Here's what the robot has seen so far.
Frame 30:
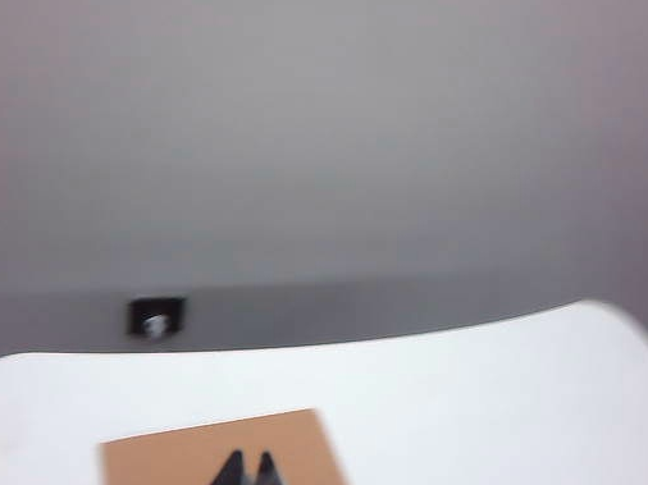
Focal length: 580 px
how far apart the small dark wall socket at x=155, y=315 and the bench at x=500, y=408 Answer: About 0.610 metres
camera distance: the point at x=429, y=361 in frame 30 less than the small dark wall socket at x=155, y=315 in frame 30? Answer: Yes
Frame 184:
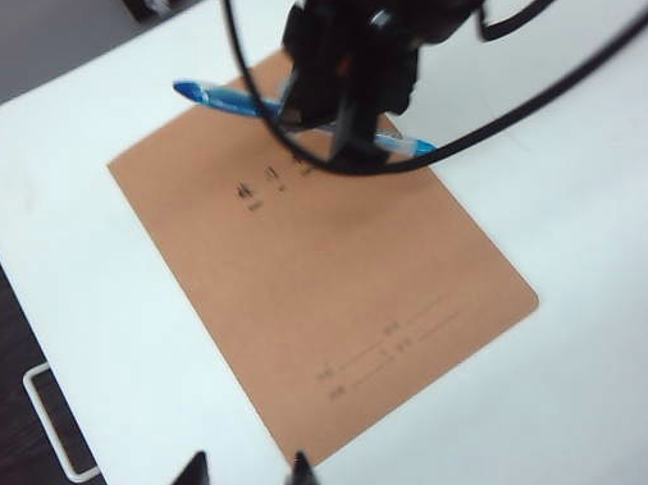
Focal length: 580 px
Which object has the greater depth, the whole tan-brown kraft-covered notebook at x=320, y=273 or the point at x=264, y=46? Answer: The point at x=264, y=46
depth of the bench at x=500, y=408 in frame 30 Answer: About 0.574 metres
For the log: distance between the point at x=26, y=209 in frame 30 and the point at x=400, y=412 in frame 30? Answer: About 0.568 metres
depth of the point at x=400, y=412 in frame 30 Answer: About 0.543 metres
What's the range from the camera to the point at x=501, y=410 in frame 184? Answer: About 0.344 metres
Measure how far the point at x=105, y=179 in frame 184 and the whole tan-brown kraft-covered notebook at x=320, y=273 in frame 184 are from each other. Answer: About 0.175 metres
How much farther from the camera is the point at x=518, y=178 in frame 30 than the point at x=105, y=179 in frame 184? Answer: 0.591 metres
